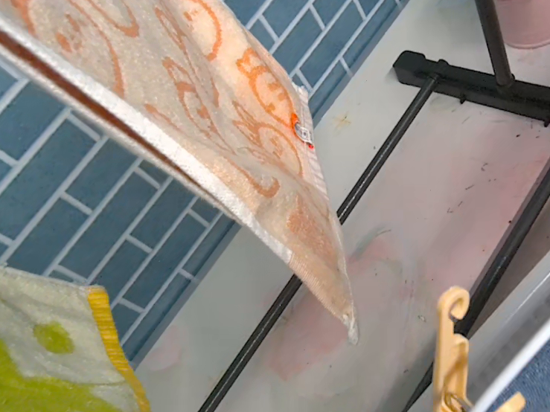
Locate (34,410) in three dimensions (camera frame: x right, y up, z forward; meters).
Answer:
(-0.118, -0.099, 0.287)

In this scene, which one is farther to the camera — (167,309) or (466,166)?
(167,309)

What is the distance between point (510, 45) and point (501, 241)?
0.230 meters

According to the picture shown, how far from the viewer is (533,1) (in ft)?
1.488

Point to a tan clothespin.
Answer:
[454, 375]

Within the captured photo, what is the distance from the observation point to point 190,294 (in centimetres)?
63.3

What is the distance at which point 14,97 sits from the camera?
1.620 feet

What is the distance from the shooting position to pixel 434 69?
1.797ft

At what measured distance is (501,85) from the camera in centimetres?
46.3

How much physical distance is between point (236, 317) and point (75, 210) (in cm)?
18.5

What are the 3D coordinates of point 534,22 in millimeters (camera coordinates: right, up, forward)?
(264, 175, 471)

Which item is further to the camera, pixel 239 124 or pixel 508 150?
pixel 508 150

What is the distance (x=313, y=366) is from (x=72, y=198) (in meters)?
0.279

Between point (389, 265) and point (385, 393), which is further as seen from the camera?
point (389, 265)

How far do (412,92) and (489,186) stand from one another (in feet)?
0.563

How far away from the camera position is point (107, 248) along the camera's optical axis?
0.577 metres

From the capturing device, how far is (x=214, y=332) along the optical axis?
0.567 meters

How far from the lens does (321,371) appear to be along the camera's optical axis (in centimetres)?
46.1
